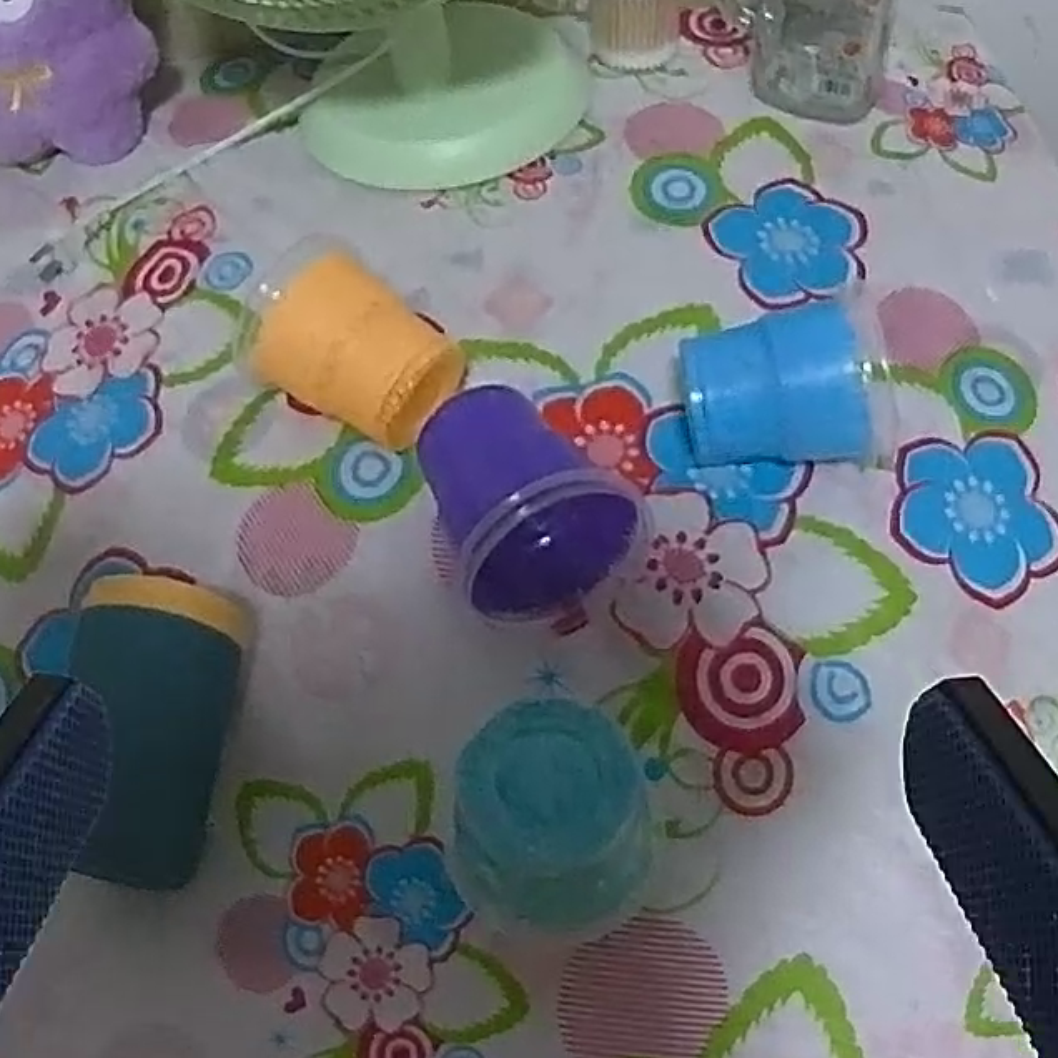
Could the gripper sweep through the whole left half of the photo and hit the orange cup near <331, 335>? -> yes
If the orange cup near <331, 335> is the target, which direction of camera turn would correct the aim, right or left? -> left
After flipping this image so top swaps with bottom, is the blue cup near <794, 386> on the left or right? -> right
